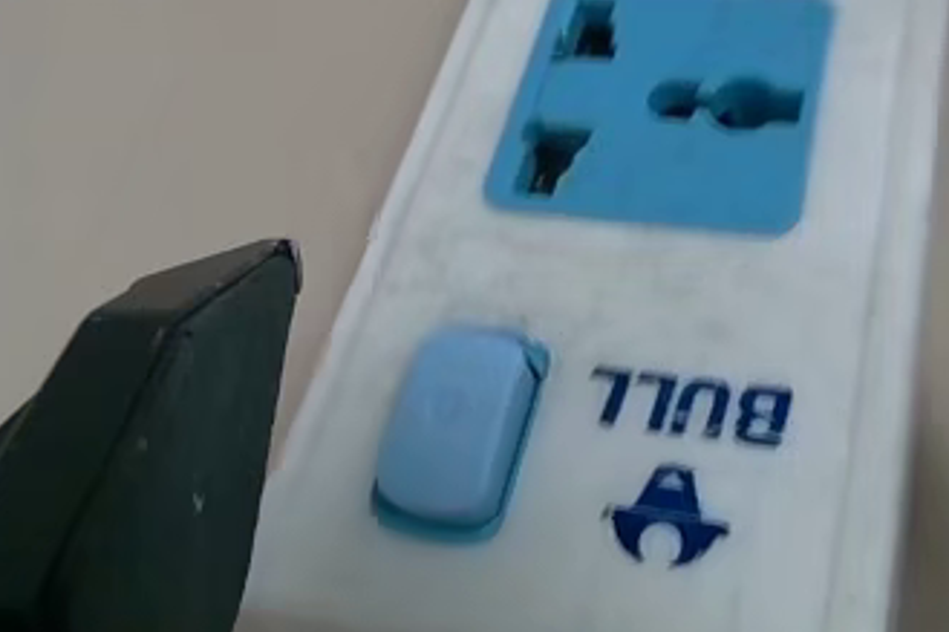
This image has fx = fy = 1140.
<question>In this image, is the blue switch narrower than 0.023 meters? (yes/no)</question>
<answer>Yes.</answer>
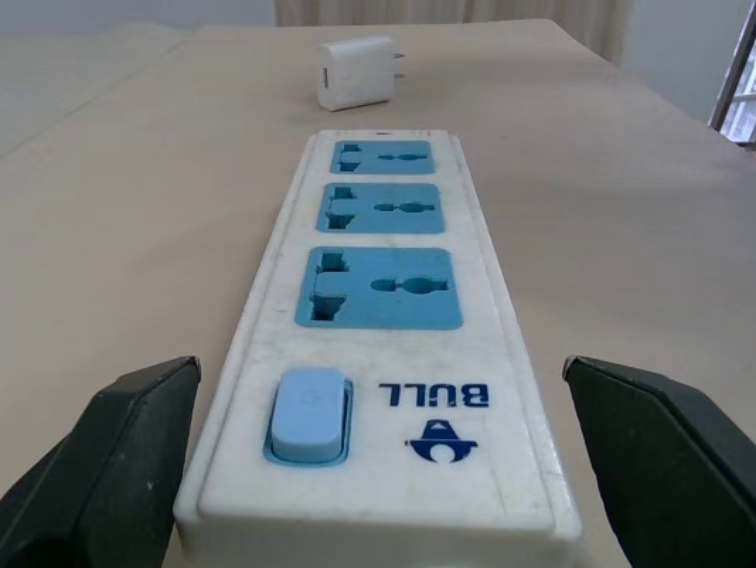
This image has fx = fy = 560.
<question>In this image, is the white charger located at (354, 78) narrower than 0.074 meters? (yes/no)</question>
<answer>Yes.</answer>
